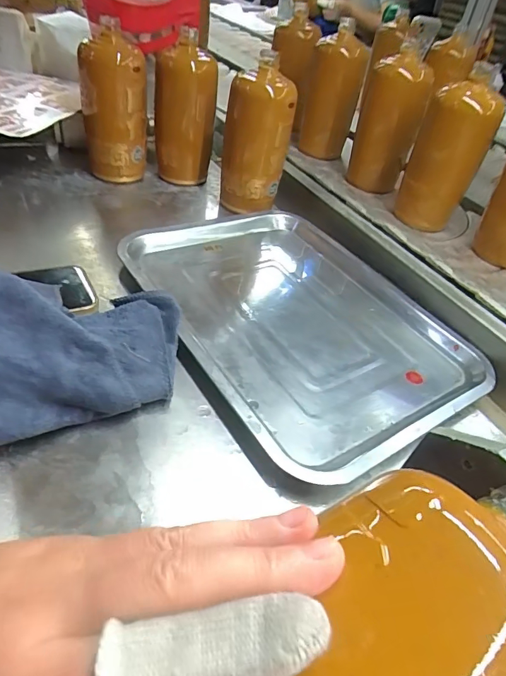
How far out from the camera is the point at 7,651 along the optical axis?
0.117 metres

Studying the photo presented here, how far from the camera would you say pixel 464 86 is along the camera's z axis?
0.507 m

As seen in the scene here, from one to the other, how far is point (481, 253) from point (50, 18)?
0.815 metres

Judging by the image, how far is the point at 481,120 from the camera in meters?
0.515

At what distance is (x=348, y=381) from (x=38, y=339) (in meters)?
0.262

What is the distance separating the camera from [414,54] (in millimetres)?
594

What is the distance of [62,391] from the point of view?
30.0cm

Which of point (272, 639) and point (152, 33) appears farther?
point (152, 33)

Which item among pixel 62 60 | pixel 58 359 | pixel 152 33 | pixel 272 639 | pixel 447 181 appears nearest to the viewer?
pixel 272 639

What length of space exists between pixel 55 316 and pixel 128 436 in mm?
103

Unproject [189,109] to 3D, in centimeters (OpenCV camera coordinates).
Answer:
(-9.4, -33.9, 64.3)

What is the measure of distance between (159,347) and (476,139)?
47.3 centimetres

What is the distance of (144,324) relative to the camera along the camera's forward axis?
35.7 cm

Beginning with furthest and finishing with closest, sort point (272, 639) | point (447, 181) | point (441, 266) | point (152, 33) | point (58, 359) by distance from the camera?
point (152, 33), point (447, 181), point (441, 266), point (58, 359), point (272, 639)

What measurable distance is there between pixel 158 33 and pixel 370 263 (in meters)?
0.471

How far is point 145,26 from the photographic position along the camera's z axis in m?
0.639

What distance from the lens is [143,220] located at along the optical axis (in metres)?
0.567

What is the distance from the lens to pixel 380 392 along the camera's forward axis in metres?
0.397

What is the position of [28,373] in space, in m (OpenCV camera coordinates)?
(-0.153, 0.024, 0.294)

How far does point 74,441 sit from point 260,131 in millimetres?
479

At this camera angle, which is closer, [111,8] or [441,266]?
[441,266]

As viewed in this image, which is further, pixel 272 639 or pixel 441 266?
pixel 441 266

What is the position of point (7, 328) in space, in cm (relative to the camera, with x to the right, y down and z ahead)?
(-17.9, -0.7, 31.6)
